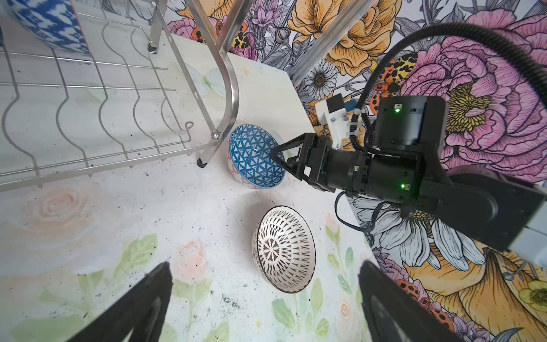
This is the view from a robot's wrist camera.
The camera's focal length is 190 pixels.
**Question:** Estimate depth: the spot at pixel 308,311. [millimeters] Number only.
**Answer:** 329

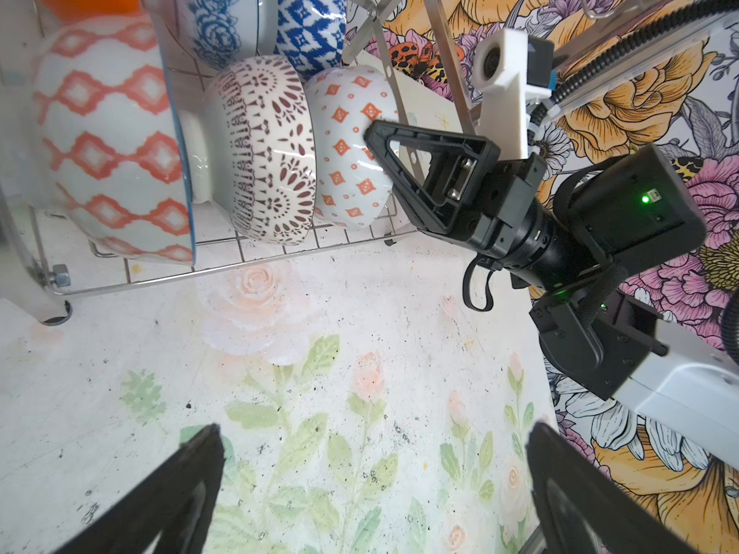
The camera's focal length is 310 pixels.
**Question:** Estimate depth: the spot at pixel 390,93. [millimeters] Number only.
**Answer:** 205

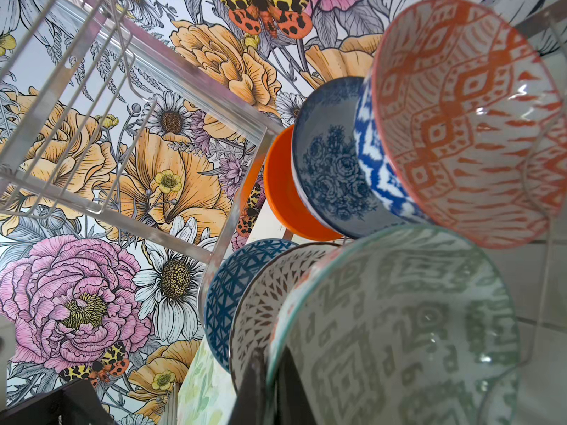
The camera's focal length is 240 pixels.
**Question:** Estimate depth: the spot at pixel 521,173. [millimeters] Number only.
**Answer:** 142

